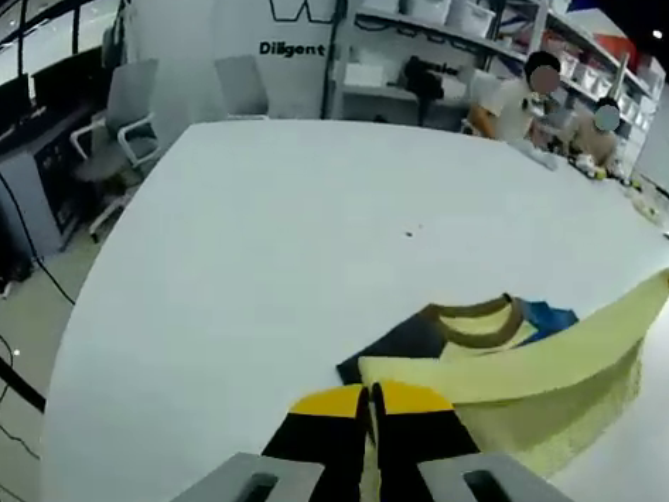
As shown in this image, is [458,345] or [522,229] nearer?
[458,345]

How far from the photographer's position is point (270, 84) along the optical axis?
2138 millimetres

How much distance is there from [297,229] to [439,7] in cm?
201.5

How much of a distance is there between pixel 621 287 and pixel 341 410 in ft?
2.05

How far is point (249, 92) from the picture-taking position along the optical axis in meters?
1.64

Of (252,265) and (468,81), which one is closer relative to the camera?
(252,265)

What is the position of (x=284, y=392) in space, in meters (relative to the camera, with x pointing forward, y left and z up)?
(0.246, 0.047, -0.126)

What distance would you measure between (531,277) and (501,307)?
111 mm

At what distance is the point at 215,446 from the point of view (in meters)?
0.20

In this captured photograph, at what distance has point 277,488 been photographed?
5.0cm

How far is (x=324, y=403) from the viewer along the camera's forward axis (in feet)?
0.30

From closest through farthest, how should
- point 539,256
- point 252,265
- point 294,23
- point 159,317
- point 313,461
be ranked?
point 313,461
point 159,317
point 252,265
point 539,256
point 294,23

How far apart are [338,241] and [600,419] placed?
411 millimetres

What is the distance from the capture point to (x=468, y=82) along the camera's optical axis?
6.492 ft

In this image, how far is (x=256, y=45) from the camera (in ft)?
6.26

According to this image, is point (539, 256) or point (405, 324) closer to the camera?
point (405, 324)

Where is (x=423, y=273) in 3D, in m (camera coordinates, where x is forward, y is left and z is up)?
(0.381, -0.116, -0.030)

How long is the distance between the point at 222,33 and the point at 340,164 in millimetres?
2058

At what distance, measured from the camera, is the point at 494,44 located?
1579 millimetres

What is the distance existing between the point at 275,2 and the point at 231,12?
1.140 feet

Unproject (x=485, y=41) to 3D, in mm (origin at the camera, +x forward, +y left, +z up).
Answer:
(1561, -1033, 1526)

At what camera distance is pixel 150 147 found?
145.7 centimetres

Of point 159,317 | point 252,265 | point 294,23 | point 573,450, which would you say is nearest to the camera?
point 573,450
